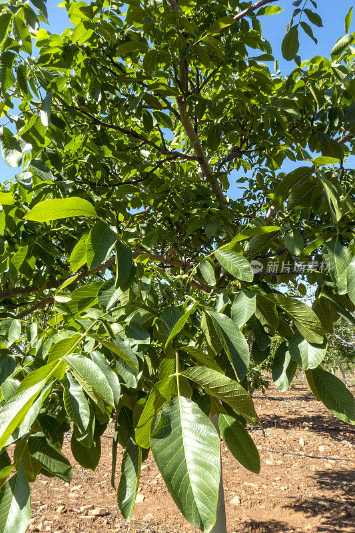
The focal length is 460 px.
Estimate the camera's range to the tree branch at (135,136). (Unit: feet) Approx. 8.0 feet
